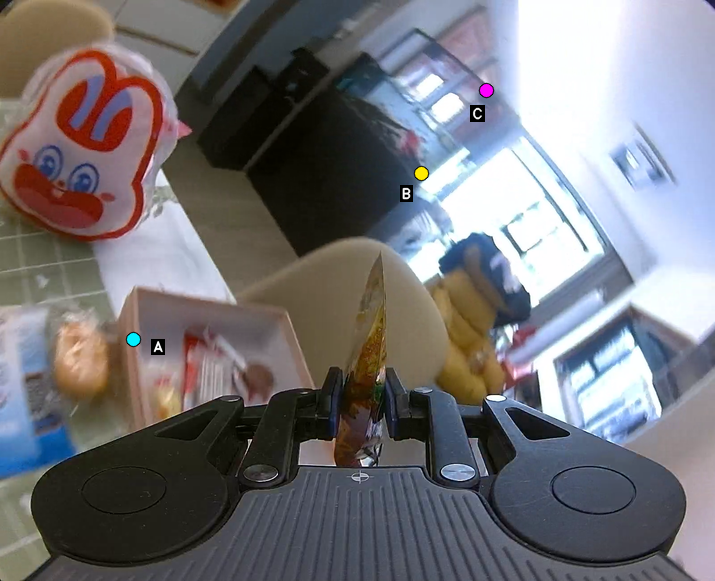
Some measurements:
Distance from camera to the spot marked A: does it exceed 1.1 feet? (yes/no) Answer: no
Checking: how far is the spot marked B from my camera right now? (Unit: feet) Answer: ~6.2 feet
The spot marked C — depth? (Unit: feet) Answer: ~5.6 feet
